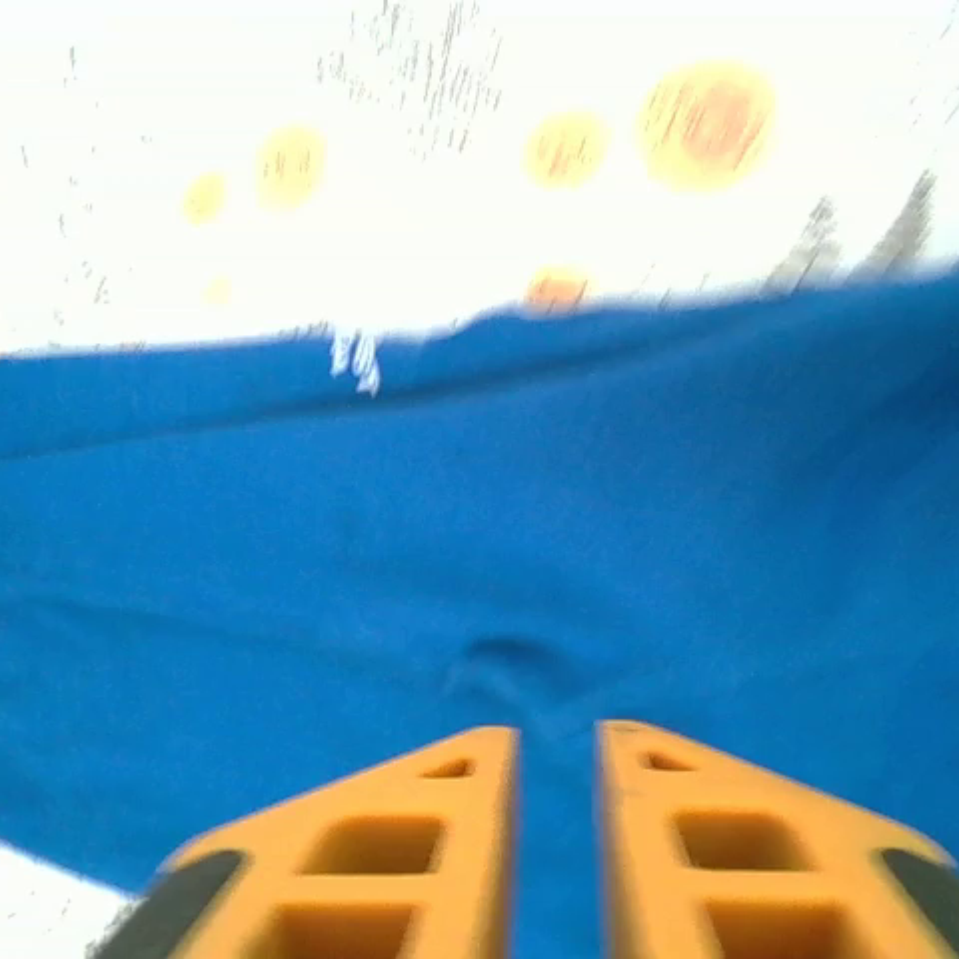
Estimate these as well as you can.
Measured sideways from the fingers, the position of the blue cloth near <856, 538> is 63 millimetres to the right.
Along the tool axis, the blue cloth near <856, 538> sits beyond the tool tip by 73 millimetres.
